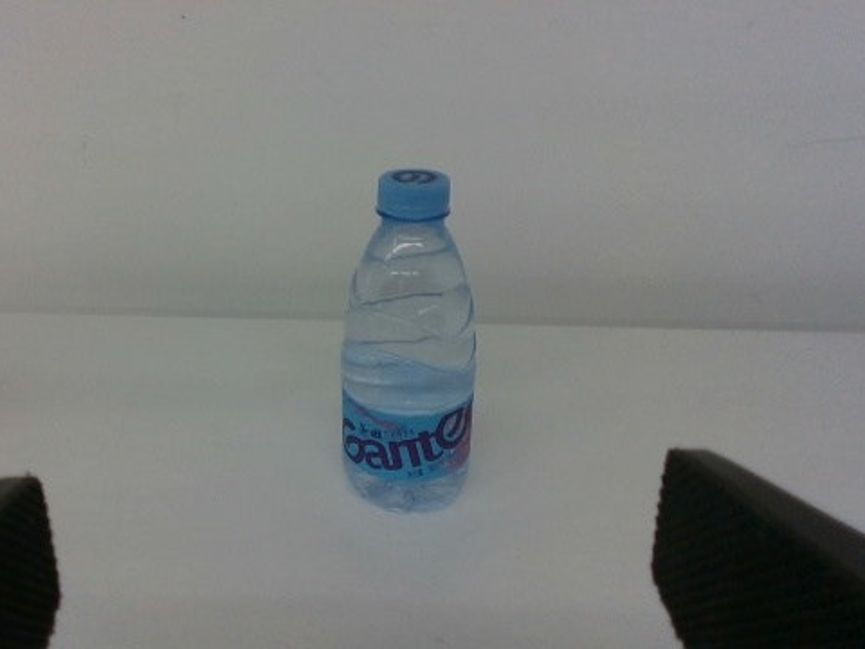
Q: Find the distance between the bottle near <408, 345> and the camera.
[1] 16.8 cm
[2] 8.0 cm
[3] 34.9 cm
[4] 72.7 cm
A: 3
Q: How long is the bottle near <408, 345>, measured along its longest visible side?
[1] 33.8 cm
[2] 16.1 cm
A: 2
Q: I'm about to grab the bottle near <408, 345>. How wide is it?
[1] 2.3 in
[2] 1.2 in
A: 1
